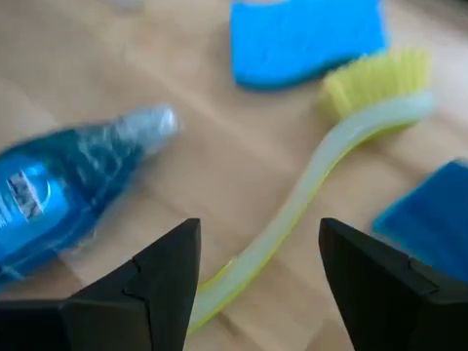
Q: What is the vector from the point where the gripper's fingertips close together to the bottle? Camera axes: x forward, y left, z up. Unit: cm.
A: 6.3, 13.1, 0.0
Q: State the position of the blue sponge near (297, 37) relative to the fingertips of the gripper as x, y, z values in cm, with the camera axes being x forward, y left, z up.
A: 10.6, -3.2, 11.3
